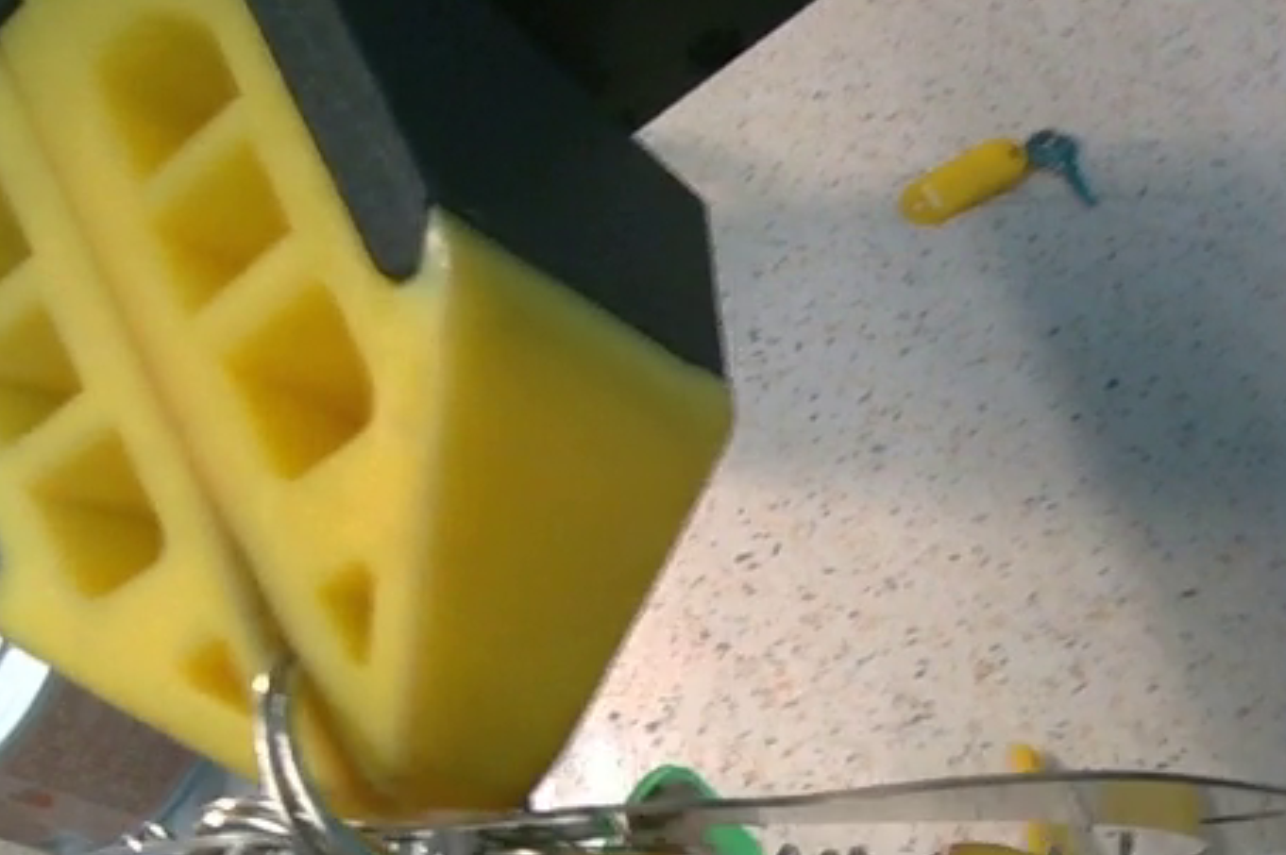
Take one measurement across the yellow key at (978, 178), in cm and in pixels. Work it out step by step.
True size ≈ 6.1 cm
Edge pixels: (905, 188), (1079, 165)
Size in the image = √((1079 - 905)² + (188 - 165)²) = 176 px
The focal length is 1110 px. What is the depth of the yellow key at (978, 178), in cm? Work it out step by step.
Distance from the camera = focal length × true size / size in the image = 1110 × 6.1 / 176 = 38.5 cm
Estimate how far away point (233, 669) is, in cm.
7.6
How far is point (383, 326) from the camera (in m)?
0.068
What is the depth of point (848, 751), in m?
0.301
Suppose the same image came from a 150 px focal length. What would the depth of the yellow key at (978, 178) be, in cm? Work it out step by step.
Distance from the camera = focal length × true size / size in the image = 150 × 6.1 / 176 = 5.2 cm
